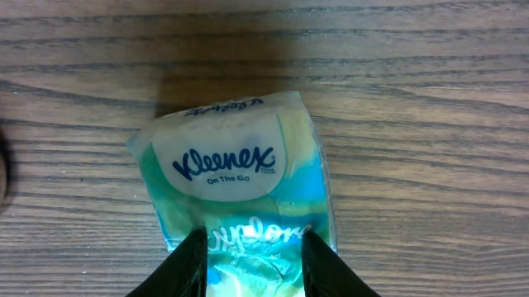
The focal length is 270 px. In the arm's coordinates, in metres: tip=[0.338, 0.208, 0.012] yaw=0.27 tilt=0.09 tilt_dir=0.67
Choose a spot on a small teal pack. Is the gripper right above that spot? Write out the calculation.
Small teal pack: pixel (228, 155)
Where the gripper would land: (261, 245)
Error right in the picture: about -0.009 m
Error up in the picture: about 0.038 m
Picture right, in the arm's axes = (cos(yaw), sin(yaw)) = (cos(0.27), sin(0.27)) = (0.964, 0.267)
Picture up, in the arm's axes = (-sin(yaw), cos(yaw)) = (-0.267, 0.964)
Move = error right * picture right + error up * picture up = -0.009 * (0.964, 0.267) + 0.038 * (-0.267, 0.964) = (-0.019, 0.034) m
Target = tip + move = (0.338, 0.208) + (-0.019, 0.034) = (0.319, 0.242) m
Distance to move = sqrt((-0.019)^2 + 0.034^2) = 0.039 m
Lined up (within 0.02 m)? 0.039 >= 0.02, so no
